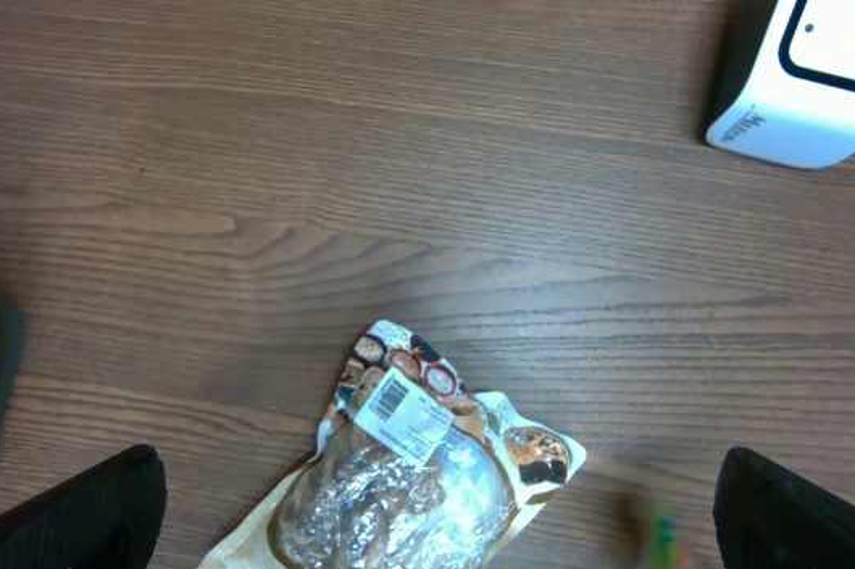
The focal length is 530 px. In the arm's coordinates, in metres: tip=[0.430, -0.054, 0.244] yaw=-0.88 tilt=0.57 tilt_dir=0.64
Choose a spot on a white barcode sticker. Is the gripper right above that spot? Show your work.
White barcode sticker: pixel (400, 416)
Where the gripper would land: (420, 388)
Error right in the picture ≈ -0.012 m
Error up in the picture ≈ -0.016 m
Picture right, in the arm's axes = (cos(yaw), sin(yaw)) = (cos(-0.88), sin(-0.88)) = (0.637, -0.771)
Picture up, in the arm's axes = (-sin(yaw), cos(yaw)) = (0.771, 0.637)
Move = error right × picture right + error up × picture up = -0.012 × (0.637, -0.771) + (-0.016) × (0.771, 0.637) = (-0.020, -0.001) m
Target = tip + move = (0.430, -0.054) + (-0.020, -0.001) = (0.410, -0.055) m
Length of the move = √((-0.020)² + (-0.001)²) = 0.02002 m
Lined up (within 0.02 m)? 0.02002 ≥ 0.02, so no
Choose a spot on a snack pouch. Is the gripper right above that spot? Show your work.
Snack pouch: pixel (433, 474)
Where the gripper would land: (420, 388)
Error right in the picture ≈ 0.007 m
Error up in the picture ≈ -0.049 m
Picture right, in the arm's axes = (cos(yaw), sin(yaw)) = (cos(-0.88), sin(-0.88)) = (0.637, -0.771)
Picture up, in the arm's axes = (-sin(yaw), cos(yaw)) = (0.771, 0.637)
Move = error right × picture right + error up × picture up = 0.007 × (0.637, -0.771) + (-0.049) × (0.771, 0.637) = (-0.033, -0.037) m
Target = tip + move = (0.430, -0.054) + (-0.033, -0.037) = (0.397, -0.091) m
Length of the move = √((-0.033)² + (-0.037)²) = 0.050 m
Lined up (within 0.02 m)? 0.050 ≥ 0.02, so no
